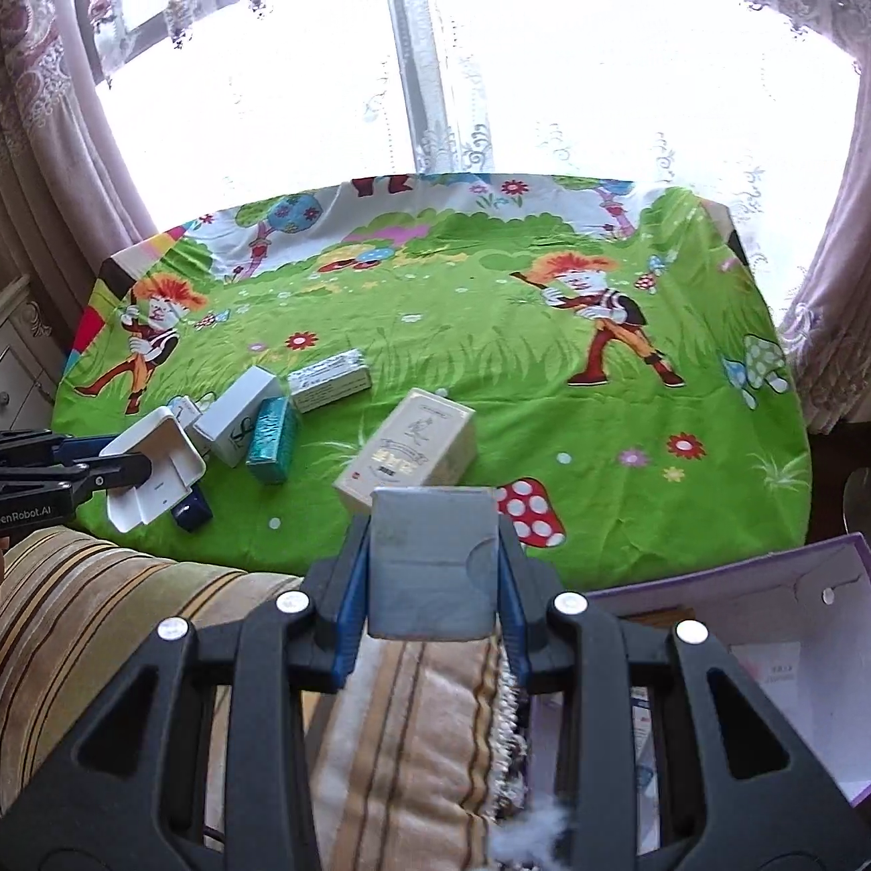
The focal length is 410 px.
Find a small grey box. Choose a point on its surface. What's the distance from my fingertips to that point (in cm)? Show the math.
Where the fingertips would meet: pixel (437, 530), depth ≈ 12.9 cm
Small grey box: pixel (433, 539), depth ≈ 10.1 cm
Ahead = object depth − fingertip depth = 10.1 − 12.9 = -2.8 cm
Right of the fingertips ≈ -0.1 cm
Down from the fingertips ≈ -0.5 cm
Distance = √(ahead² + right² + down²) = √((-2.8)² + (-0.1)² + (-0.5)²) = 2.8 cm
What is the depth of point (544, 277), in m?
0.476
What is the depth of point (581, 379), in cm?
35.3
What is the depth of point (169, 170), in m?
0.636
